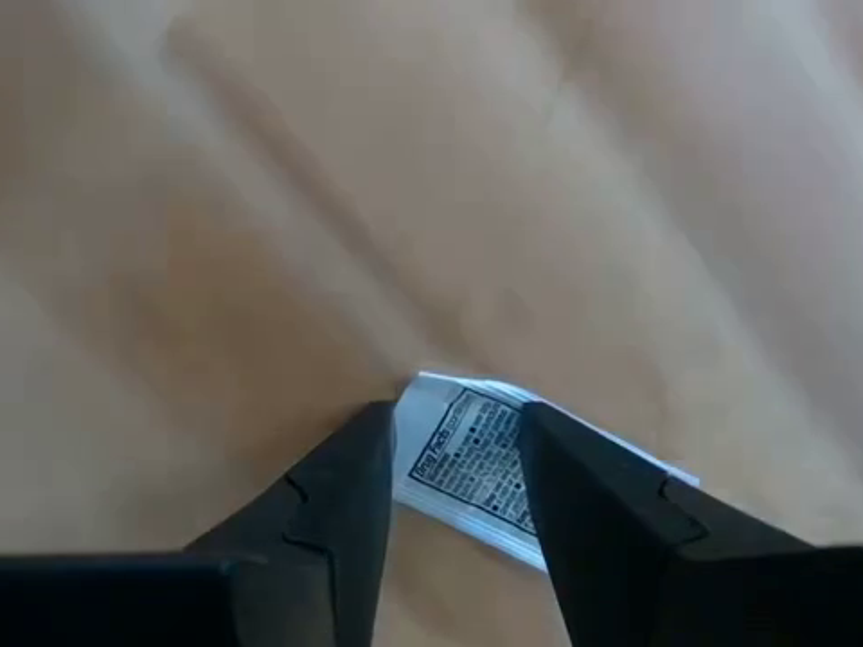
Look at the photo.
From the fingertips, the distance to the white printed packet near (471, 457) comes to 0.7 centimetres.
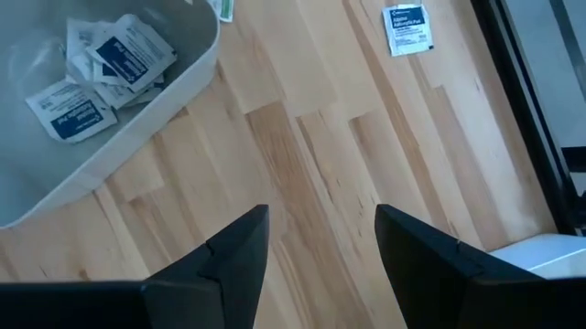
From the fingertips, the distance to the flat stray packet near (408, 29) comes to 27.2 centimetres.
